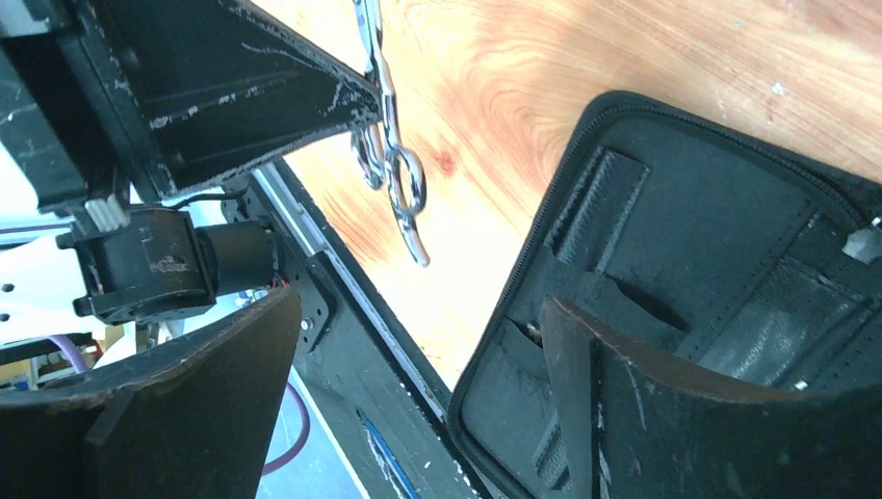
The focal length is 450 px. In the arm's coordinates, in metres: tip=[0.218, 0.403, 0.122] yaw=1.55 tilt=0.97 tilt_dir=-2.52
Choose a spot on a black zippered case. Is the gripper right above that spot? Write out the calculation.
Black zippered case: pixel (693, 228)
Where the gripper would land: (550, 261)
Offset right in the picture ≈ 0.060 m
Offset up in the picture ≈ 0.019 m
Picture right, in the arm's axes = (cos(yaw), sin(yaw)) = (cos(1.55), sin(1.55)) = (0.021, 1.000)
Picture up, in the arm's axes = (-sin(yaw), cos(yaw)) = (-1.000, 0.021)
Move = offset right × picture right + offset up × picture up = 0.060 × (0.021, 1.000) + 0.019 × (-1.000, 0.021) = (-0.018, 0.060) m
New position = tip + move = (0.218, 0.403) + (-0.018, 0.060) = (0.200, 0.463) m
Length of the move = √((-0.018)² + 0.060²) = 0.063 m
Lined up (within 0.02 m)? 0.063 ≥ 0.02, so no
